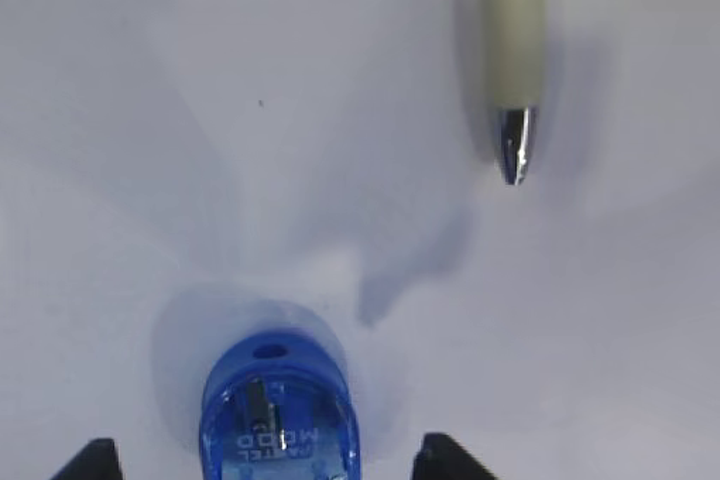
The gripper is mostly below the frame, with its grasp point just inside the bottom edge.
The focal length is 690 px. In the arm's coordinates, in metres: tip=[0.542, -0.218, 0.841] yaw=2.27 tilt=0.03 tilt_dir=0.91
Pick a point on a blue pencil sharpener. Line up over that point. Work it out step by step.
Blue pencil sharpener: pixel (277, 421)
Spot straight below the gripper: (260, 368)
Offset right in the picture ≈ 0.004 m
Offset up in the picture ≈ -0.012 m
Picture right, in the arm's axes = (cos(yaw), sin(yaw)) = (cos(2.27), sin(2.27)) = (-0.644, 0.765)
Picture up, in the arm's axes = (-sin(yaw), cos(yaw)) = (-0.765, -0.644)
Move = offset right × picture right + offset up × picture up = 0.004 × (-0.644, 0.765) + (-0.012) × (-0.765, -0.644) = (0.007, 0.011) m
Goal = tip + move = (0.542, -0.218) + (0.007, 0.011) = (0.549, -0.207) m
Length of the move = √(0.007² + 0.011²) = 0.013 m
Lined up to begin with (within 0.02 m)? 0.013 < 0.02, so yes
